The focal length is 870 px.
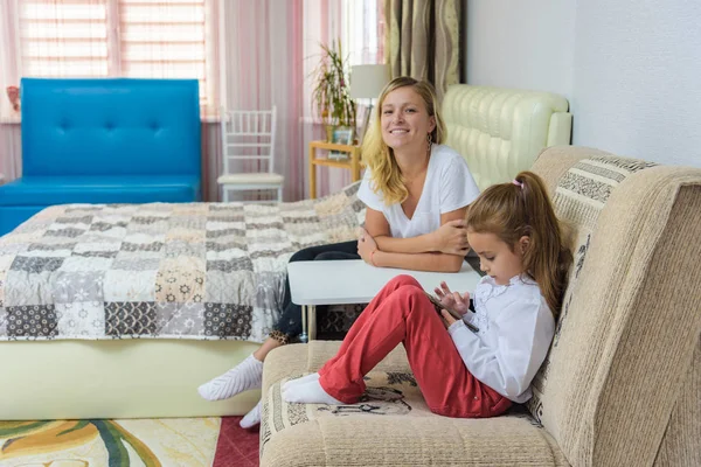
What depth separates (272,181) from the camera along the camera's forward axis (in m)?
5.70

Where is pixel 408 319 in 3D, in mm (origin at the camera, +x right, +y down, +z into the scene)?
(120, 178, 1807)

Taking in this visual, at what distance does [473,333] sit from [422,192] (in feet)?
2.38

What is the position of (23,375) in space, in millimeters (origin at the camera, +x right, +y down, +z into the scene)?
(-1056, 459, 2812)

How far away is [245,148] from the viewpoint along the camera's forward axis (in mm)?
6238

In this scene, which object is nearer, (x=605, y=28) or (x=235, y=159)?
(x=605, y=28)

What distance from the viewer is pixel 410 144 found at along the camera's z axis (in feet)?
8.19

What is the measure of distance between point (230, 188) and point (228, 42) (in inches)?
45.2

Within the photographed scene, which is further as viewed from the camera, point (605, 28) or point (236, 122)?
point (236, 122)

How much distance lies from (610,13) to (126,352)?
183cm

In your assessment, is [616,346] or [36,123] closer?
[616,346]

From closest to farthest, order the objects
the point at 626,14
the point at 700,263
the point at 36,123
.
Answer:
the point at 700,263, the point at 626,14, the point at 36,123

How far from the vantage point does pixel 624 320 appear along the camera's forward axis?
58.2 inches

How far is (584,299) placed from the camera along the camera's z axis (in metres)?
1.59

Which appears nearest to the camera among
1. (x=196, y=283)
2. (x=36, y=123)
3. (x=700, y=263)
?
(x=700, y=263)

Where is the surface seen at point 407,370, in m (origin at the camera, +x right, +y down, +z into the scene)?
(0.14, 0.34, 2.13)

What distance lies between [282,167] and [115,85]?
1.32 m

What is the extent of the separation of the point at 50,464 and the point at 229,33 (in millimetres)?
4147

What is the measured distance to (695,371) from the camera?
151cm

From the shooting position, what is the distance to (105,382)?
2.84 meters

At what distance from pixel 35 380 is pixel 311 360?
1150mm

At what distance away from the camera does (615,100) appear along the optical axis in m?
2.53

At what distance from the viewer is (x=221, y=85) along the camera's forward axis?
6.22m
